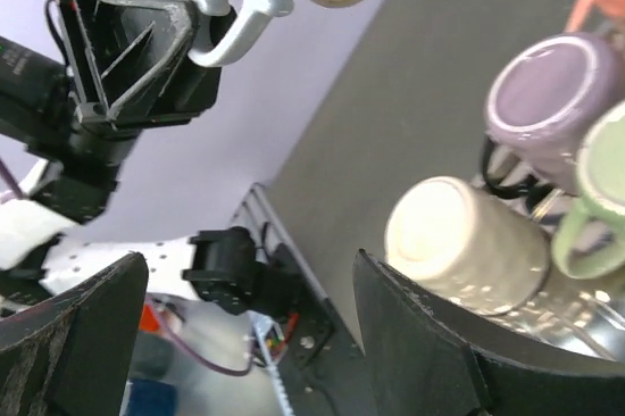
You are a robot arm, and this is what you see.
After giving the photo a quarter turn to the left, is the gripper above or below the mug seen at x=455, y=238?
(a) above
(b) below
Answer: b
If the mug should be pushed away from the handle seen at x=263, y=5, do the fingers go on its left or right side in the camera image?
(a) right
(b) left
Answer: b
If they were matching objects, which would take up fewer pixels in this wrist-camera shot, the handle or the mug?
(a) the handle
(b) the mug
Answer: b
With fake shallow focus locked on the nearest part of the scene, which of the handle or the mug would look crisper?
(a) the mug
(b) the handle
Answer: b
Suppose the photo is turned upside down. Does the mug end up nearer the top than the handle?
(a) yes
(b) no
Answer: a
